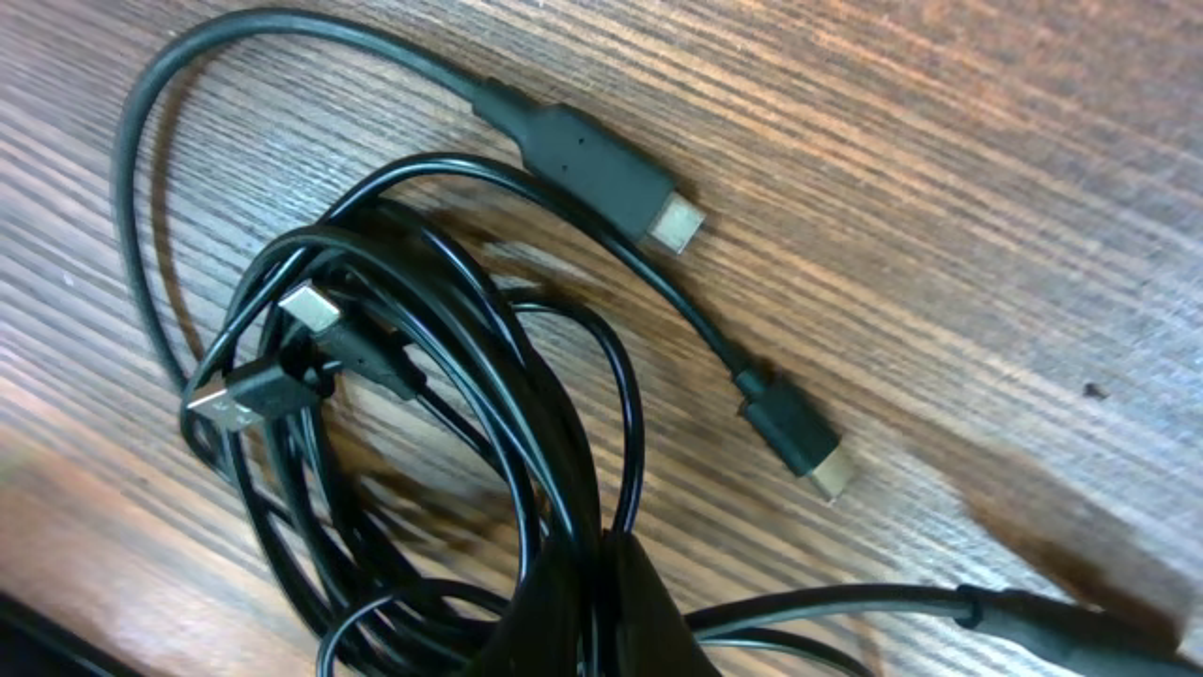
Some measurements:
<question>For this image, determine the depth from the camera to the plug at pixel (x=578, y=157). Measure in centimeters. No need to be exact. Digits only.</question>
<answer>10</answer>
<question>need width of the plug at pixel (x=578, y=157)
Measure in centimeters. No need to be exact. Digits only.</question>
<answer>1</answer>
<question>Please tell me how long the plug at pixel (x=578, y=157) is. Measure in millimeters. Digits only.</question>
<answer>43</answer>
